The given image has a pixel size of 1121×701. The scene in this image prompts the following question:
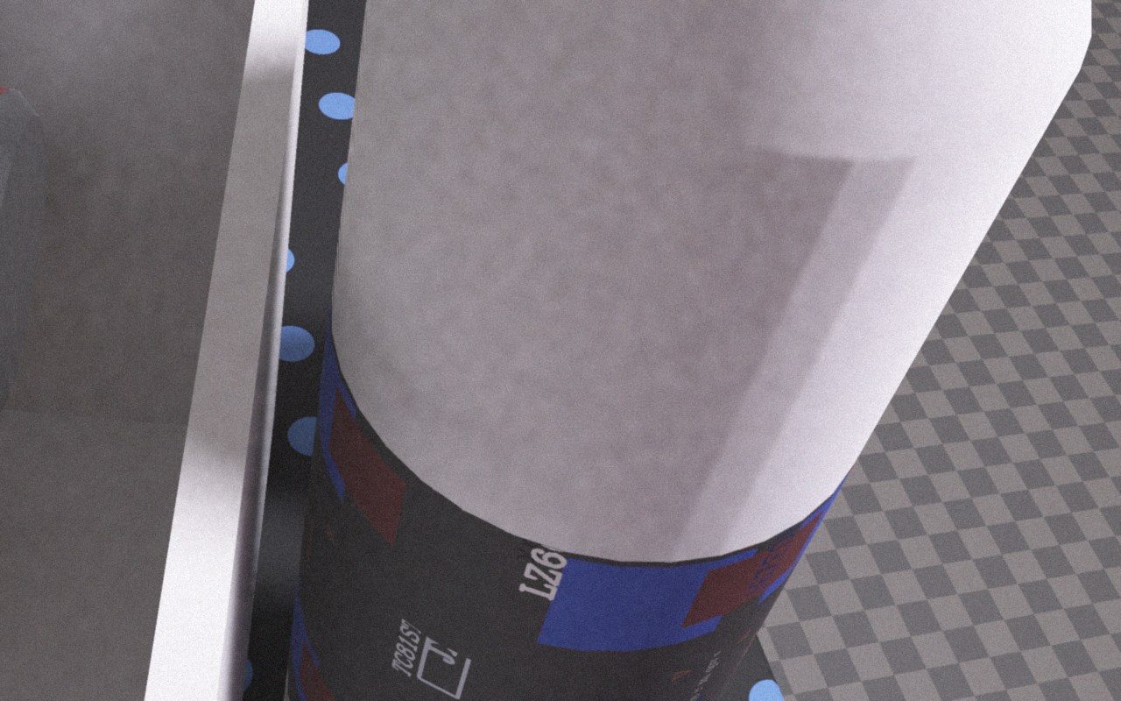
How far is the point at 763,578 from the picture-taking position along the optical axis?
232 millimetres

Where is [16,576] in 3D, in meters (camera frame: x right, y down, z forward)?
(-0.130, 0.054, 0.359)

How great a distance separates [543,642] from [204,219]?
155 mm

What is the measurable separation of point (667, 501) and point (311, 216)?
281 mm

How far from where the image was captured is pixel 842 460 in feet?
0.70

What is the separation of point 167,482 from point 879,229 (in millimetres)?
262

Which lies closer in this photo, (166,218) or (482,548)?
(482,548)

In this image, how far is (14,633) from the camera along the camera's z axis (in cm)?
35.0

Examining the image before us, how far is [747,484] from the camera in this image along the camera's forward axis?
0.20 meters

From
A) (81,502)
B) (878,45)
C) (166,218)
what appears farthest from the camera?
(81,502)

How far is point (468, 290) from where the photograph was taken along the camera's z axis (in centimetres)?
18.3

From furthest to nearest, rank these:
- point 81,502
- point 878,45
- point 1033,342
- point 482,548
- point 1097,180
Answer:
point 1097,180
point 1033,342
point 81,502
point 482,548
point 878,45

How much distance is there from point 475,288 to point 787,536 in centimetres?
7.0

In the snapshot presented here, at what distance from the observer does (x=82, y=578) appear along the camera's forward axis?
1.188ft

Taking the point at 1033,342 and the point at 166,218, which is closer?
the point at 166,218

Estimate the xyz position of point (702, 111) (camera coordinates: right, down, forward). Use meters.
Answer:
(0.014, -0.024, 0.152)

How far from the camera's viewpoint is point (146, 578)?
0.37 metres

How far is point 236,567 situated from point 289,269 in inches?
10.11

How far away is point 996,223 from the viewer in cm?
170.5

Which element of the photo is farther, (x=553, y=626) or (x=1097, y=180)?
(x=1097, y=180)

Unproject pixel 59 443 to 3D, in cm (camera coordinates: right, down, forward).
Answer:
(-12.9, 2.4, 38.6)

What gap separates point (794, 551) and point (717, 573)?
0.067ft

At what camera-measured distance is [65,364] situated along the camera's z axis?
0.38 metres
